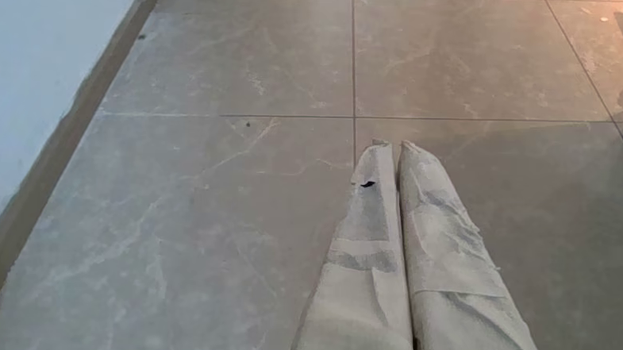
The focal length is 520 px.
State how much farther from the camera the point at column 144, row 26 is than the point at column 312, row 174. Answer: 0.43 m
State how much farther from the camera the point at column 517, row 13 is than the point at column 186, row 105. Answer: 0.31 m
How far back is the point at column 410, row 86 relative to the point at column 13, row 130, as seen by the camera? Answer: 0.32 m
